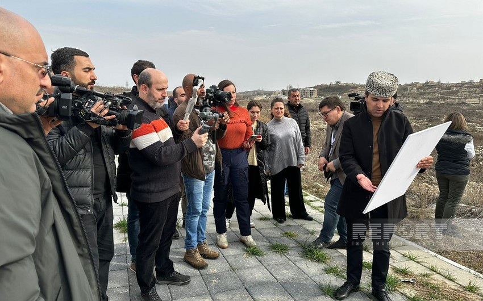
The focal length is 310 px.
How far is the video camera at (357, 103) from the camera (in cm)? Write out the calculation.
Endpoints: (355, 92), (355, 114)
Real size ≈ 28.0 cm
Apparent size = 114 − 92 = 22 px
Depth = focal length × real size ÷ apparent size = 310 × 28.0 ÷ 22 = 394.5 cm
